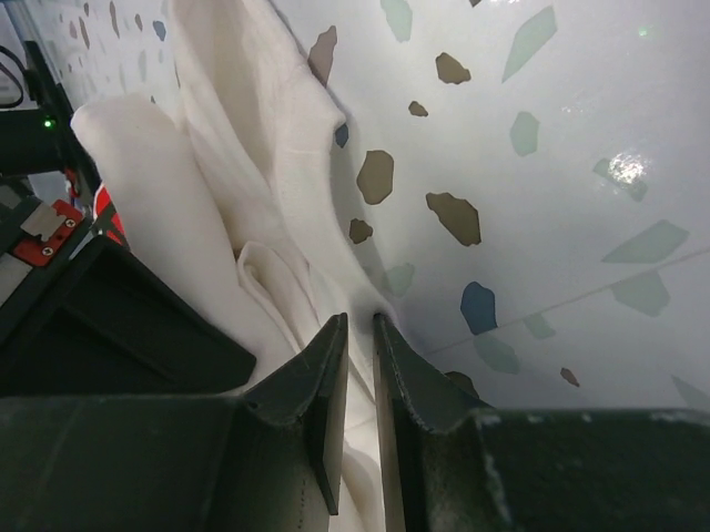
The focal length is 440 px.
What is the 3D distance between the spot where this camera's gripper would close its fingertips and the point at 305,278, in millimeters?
35

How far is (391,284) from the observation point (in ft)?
0.47

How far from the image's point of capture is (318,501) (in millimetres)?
72

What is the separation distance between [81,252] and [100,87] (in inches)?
10.46

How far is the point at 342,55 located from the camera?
0.417 ft

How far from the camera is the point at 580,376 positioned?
10.1cm

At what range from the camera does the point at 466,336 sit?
0.12 metres

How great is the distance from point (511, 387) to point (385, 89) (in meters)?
0.09

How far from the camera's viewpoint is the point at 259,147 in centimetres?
16.1

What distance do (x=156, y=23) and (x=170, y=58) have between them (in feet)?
0.06

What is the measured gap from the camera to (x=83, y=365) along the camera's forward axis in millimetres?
135

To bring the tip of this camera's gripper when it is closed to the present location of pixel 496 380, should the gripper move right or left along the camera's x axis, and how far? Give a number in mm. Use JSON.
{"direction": "right", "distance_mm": 38}

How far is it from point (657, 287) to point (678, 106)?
0.108 feet

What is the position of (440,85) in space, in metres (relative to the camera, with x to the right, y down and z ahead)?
(0.019, -0.046, 0.106)

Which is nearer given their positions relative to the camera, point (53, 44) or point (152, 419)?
point (152, 419)

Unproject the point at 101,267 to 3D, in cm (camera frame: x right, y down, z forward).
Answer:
(-8.5, -0.2, 14.0)

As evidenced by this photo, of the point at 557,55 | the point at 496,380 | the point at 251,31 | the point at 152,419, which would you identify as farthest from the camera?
the point at 251,31

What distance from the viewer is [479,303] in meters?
0.12

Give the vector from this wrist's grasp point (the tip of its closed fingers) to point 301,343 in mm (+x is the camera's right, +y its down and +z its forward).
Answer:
(-25, 12, 38)

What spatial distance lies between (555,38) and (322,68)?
0.07 meters

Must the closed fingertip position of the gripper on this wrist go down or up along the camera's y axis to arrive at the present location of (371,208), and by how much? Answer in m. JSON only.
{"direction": "up", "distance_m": 0.038}

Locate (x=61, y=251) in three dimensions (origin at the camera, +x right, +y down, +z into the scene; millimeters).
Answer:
(-84, -6, 119)

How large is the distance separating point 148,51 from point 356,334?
202mm

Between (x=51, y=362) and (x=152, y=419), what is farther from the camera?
(x=51, y=362)

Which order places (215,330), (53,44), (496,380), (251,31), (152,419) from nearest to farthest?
1. (152,419)
2. (496,380)
3. (251,31)
4. (215,330)
5. (53,44)

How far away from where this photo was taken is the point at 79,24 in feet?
1.05

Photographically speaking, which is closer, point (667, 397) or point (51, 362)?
point (667, 397)
